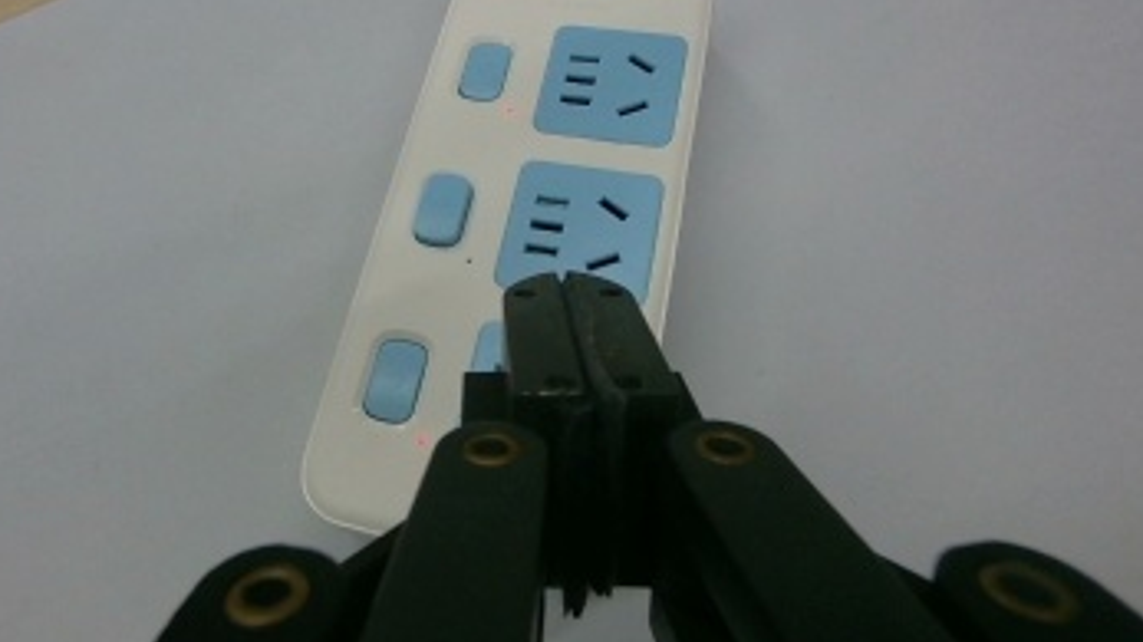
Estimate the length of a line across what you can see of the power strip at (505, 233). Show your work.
True size ≈ 6.9 cm
Endpoints: (391, 196), (666, 286)
Apparent size = sqrt((666 - 391)^2 + (286 - 196)^2) = 289 px
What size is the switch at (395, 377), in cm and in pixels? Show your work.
True size ≈ 1.8 cm
Endpoints: (385, 419), (405, 339)
Apparent size = sqrt((405 - 385)^2 + (419 - 339)^2) = 82 px
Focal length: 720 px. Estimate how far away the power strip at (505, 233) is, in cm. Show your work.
Depth = focal length * true size / apparent size = 720 * 6.9 / 289 = 17.2 cm
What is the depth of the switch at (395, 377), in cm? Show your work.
Depth = focal length * true size / apparent size = 720 * 1.8 / 82 = 15.8 cm
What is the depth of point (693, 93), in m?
0.175
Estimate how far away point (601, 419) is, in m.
0.080
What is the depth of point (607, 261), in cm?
16.0
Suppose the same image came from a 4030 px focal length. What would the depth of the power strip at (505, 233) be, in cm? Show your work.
Depth = focal length * true size / apparent size = 4030 * 6.9 / 289 = 96.2 cm
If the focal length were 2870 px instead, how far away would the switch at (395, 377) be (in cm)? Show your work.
Depth = focal length * true size / apparent size = 2870 * 1.8 / 82 = 63.0 cm
